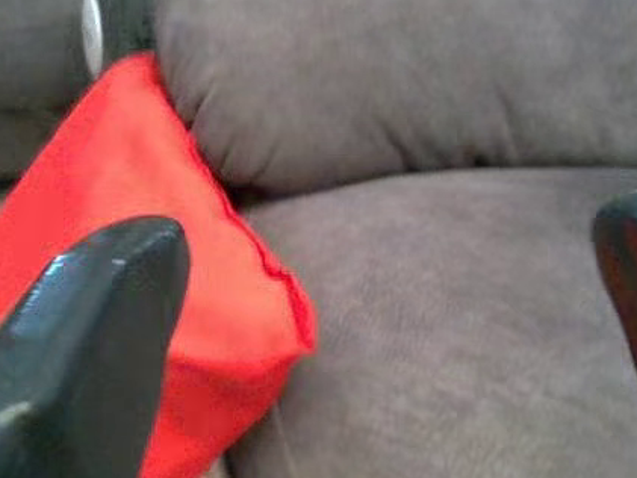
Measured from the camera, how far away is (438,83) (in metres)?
0.471

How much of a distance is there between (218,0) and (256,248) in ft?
0.711

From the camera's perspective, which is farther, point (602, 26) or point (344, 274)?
point (602, 26)

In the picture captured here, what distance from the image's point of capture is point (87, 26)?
76.7 cm

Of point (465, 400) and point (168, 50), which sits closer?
point (465, 400)

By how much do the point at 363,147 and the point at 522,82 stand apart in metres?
0.145

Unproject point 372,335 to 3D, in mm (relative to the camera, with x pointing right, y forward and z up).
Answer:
(30, 341, -53)

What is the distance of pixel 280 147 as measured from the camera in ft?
1.452

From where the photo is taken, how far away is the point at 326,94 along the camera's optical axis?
0.444 m

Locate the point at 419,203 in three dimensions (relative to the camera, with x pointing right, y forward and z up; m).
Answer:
(0.072, 0.442, 0.025)

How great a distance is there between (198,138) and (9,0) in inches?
25.33

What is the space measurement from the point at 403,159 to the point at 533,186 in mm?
99

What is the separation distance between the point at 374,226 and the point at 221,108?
13.6 centimetres

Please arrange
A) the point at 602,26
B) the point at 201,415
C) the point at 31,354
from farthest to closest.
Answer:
the point at 602,26
the point at 201,415
the point at 31,354

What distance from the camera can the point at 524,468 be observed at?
0.891ft

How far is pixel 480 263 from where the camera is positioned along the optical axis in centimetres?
38.1

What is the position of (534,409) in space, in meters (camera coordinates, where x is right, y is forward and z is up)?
(0.103, 0.294, -0.081)

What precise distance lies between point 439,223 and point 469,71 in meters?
0.136

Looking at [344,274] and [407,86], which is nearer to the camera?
[344,274]

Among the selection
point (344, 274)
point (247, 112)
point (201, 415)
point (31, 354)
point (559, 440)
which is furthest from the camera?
point (247, 112)

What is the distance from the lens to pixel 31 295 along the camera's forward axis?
6.8cm

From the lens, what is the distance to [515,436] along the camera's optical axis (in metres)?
0.284

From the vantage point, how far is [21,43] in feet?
3.024
